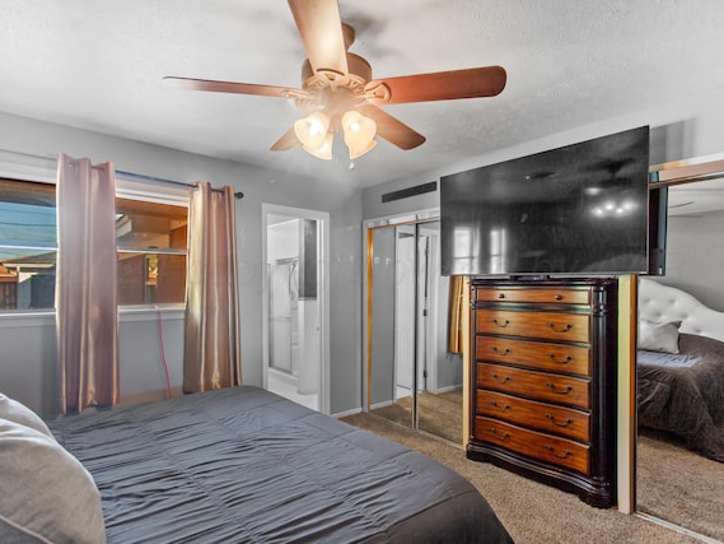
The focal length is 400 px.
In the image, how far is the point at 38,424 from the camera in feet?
4.39

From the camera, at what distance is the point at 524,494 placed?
8.13 ft

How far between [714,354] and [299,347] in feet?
11.1

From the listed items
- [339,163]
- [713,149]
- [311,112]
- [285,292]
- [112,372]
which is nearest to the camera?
[311,112]

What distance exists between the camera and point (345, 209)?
4.08 metres

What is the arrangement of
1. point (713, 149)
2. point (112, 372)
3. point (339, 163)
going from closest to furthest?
point (713, 149) < point (112, 372) < point (339, 163)

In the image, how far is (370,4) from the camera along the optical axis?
4.88ft

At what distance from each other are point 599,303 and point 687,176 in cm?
83

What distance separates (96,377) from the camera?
2604 mm

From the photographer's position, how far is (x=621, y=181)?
7.45 ft

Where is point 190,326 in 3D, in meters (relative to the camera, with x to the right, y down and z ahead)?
(-1.31, 0.42, 3.02)

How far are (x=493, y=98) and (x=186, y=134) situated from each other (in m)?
2.02

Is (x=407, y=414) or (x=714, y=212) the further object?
(x=407, y=414)

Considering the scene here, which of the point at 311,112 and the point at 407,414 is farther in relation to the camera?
the point at 407,414

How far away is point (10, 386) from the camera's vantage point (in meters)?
2.42

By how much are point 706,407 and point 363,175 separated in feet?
9.69

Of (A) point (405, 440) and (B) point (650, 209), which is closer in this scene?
(B) point (650, 209)

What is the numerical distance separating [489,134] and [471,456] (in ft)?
7.70

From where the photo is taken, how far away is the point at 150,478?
146cm

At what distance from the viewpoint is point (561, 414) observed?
2.51m

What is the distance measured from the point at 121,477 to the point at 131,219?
83.4 inches

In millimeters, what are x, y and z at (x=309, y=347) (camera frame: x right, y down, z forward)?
(-553, 794, 4208)

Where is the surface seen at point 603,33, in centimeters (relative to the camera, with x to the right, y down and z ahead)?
(102, -100, 168)
